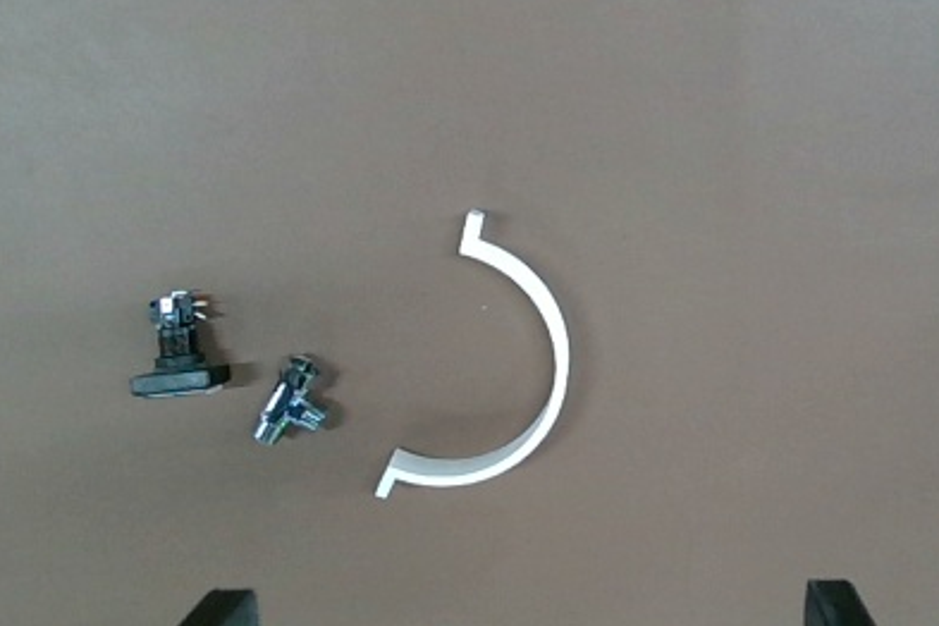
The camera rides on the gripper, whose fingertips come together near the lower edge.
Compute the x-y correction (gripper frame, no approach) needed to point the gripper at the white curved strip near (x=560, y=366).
1.3 cm to the left / 4.4 cm down
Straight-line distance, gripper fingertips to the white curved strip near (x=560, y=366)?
approximately 42.3 cm
